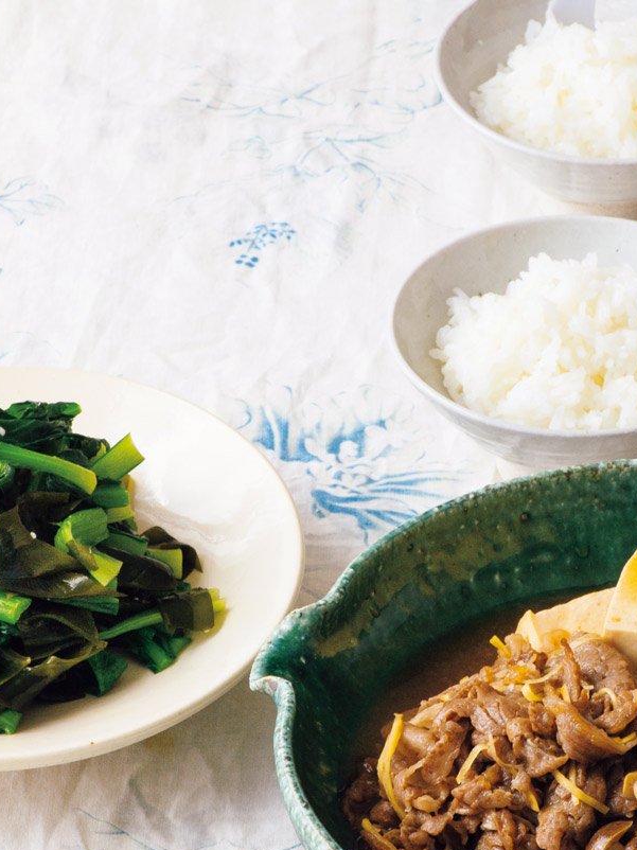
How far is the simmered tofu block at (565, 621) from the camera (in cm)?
101.9
